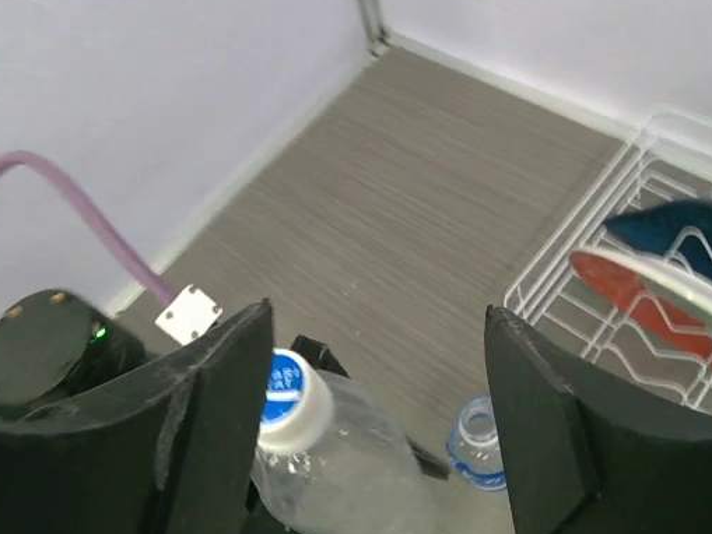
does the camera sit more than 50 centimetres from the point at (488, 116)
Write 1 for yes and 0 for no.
1

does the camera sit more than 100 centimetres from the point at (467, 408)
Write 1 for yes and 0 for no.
0

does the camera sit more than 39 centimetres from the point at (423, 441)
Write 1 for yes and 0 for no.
1

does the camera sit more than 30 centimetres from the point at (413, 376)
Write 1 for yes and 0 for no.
1

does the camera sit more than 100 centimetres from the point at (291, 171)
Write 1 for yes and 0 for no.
0

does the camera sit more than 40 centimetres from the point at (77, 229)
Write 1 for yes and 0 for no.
1

